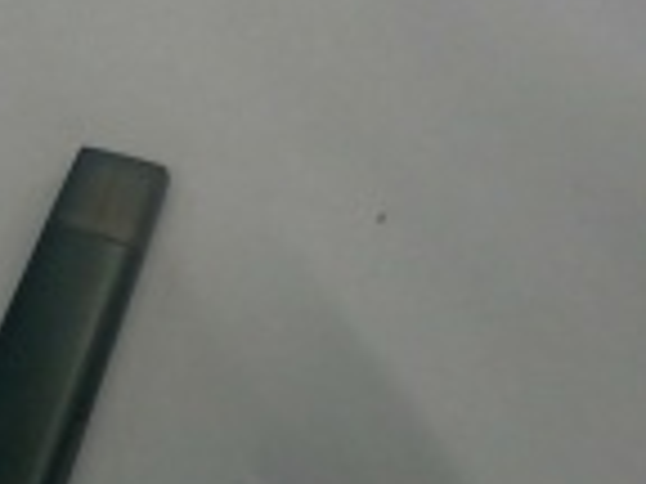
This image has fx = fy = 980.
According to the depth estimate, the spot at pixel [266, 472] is 0.15 m from the camera.
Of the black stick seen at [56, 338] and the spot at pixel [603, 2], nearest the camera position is the black stick seen at [56, 338].
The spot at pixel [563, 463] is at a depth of 0.15 m.
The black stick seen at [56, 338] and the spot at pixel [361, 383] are 0.05 m apart.
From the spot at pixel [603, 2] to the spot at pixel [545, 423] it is 0.08 m.
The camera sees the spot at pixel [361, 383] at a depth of 0.15 m.
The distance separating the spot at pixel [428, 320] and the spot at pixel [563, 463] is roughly 0.03 m.
